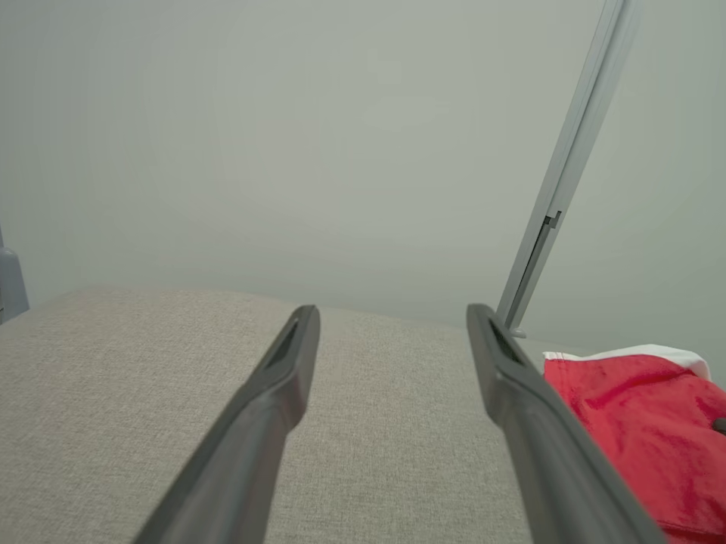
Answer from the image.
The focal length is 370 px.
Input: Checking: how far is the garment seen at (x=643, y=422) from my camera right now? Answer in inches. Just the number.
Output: 9.3
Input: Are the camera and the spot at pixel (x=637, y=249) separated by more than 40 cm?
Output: yes
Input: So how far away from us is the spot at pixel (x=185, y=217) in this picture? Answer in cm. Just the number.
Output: 71.0
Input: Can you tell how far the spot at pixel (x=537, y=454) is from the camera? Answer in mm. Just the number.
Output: 61
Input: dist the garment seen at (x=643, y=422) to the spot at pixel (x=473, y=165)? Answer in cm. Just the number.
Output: 53.7
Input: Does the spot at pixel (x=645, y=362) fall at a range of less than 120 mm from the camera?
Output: no
